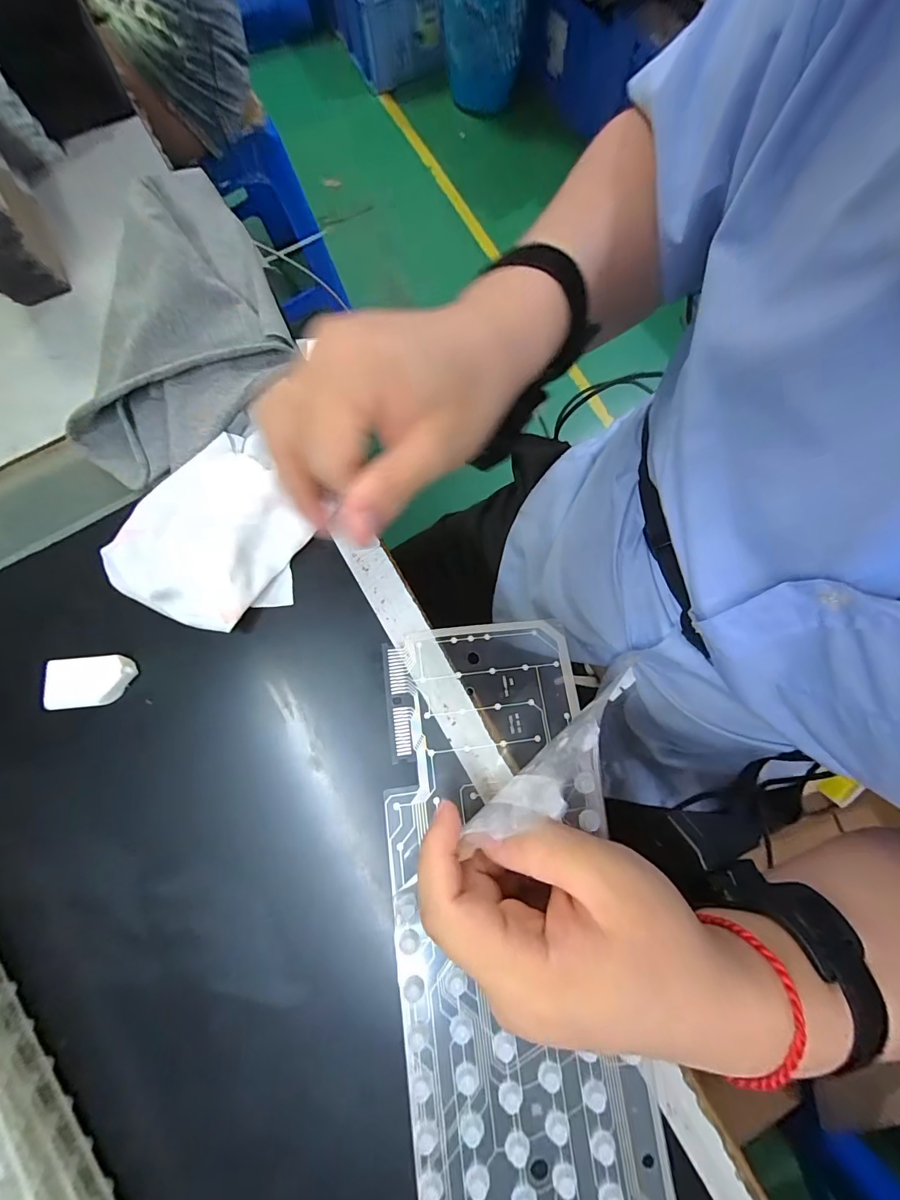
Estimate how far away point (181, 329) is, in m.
0.249
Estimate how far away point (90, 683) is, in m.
0.228
